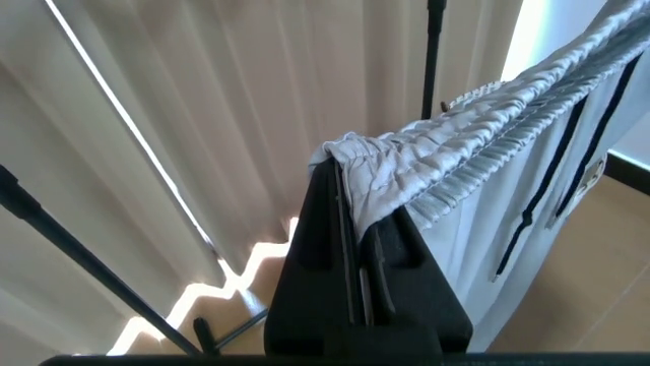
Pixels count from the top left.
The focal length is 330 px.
The actual distance between pixel (455, 77) and pixel (226, 315) is close to 1153 millimeters.
The Euclidean distance from pixel (119, 169) to pixel (567, 251) measures 1333 millimeters.
The photo places pixel (455, 77) at a depth of 1220 millimeters.
